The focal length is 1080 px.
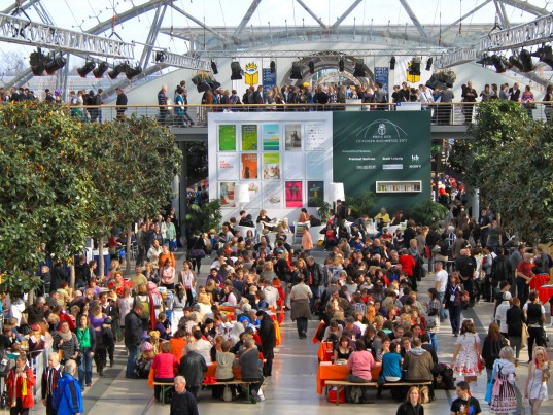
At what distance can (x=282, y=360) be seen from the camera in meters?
18.5

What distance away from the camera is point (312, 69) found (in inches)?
1723

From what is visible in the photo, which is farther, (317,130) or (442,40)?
(442,40)

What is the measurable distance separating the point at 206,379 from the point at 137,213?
38.4 ft

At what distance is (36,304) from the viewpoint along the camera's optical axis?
59.2ft

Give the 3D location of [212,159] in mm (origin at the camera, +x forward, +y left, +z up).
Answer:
(34132, 2025, 1535)

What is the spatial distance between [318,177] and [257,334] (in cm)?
1742

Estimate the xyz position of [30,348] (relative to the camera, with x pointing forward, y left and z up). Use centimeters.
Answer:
(1570, 359, -206)

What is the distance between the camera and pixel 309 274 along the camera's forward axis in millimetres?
22137

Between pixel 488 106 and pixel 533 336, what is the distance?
15.3 m

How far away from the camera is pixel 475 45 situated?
35072mm

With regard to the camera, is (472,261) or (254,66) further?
(254,66)

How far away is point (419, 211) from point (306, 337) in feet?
43.2

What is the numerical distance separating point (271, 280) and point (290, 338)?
118 centimetres

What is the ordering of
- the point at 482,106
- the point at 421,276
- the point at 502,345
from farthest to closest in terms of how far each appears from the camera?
the point at 482,106 → the point at 421,276 → the point at 502,345

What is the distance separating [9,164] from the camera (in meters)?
15.4

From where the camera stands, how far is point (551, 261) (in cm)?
2425

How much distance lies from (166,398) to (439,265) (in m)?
7.02

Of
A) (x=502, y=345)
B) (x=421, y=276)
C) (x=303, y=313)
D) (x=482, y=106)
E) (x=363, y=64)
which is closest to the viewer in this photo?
(x=502, y=345)

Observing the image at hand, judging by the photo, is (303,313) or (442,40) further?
(442,40)

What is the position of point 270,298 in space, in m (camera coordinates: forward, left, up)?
(19.38, 0.11, -1.63)

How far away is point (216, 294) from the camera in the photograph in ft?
66.7

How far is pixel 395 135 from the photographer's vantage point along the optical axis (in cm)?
3464
